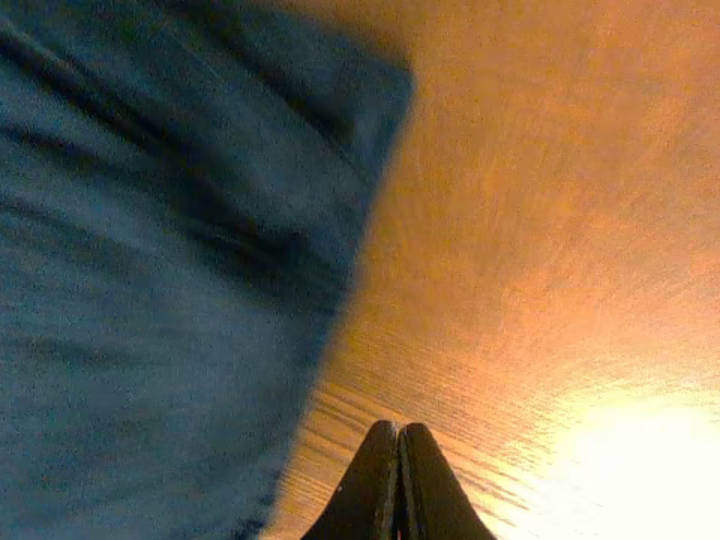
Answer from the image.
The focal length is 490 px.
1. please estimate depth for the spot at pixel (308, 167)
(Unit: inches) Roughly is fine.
8 inches
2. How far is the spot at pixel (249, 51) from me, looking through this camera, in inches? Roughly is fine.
8 inches
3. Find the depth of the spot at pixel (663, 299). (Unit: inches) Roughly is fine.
7 inches
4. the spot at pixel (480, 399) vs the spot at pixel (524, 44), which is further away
the spot at pixel (480, 399)
